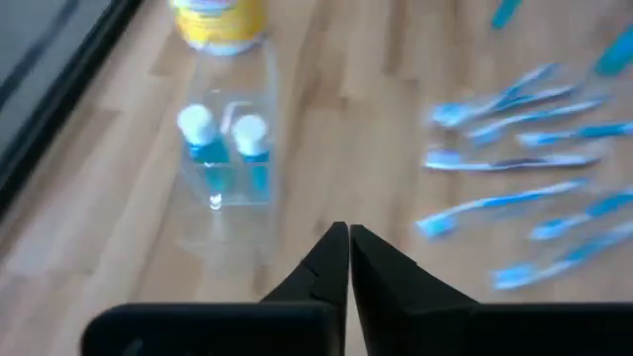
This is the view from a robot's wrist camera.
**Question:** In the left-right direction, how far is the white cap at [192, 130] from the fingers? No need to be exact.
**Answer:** Estimate: 10 centimetres to the left.

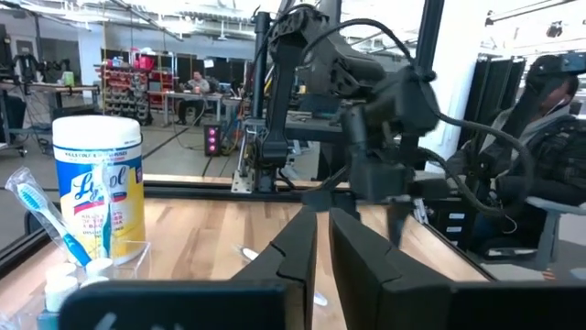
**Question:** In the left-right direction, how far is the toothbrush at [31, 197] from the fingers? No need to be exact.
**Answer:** Estimate: 28 centimetres to the left.

